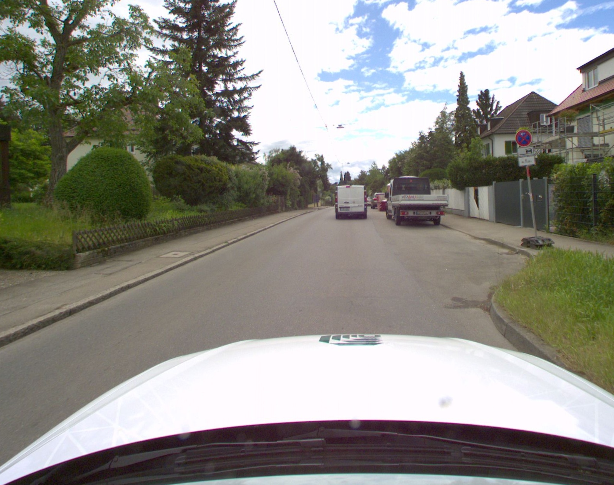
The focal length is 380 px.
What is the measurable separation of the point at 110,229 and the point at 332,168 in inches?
1563

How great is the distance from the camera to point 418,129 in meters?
31.7

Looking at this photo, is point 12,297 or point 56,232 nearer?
point 12,297

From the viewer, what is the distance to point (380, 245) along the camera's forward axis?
33.4ft

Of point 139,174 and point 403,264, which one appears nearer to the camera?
point 403,264

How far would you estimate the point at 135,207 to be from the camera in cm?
1180

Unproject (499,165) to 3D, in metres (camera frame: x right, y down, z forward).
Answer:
(9.74, -3.81, 17.79)

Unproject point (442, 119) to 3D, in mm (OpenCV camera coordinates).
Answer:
(17711, -15829, 45920)

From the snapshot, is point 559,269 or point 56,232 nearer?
point 559,269

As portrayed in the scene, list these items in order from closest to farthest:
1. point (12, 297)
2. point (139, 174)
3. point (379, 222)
1. point (12, 297)
2. point (139, 174)
3. point (379, 222)

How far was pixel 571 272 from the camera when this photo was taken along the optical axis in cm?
434

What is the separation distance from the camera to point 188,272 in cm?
798

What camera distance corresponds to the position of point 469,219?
16945 millimetres

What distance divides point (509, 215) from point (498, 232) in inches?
118

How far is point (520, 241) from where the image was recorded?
31.1ft

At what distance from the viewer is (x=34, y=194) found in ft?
59.3

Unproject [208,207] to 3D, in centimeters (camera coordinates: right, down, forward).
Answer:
(-424, -158, 1692)

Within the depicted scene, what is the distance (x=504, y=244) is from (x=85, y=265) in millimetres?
9908

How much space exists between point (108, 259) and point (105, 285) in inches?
115

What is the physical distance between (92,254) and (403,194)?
1114 centimetres

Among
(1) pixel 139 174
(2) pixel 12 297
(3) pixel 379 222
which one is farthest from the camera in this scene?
(3) pixel 379 222

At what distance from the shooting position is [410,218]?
1703 cm

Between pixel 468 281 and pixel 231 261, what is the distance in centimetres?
514
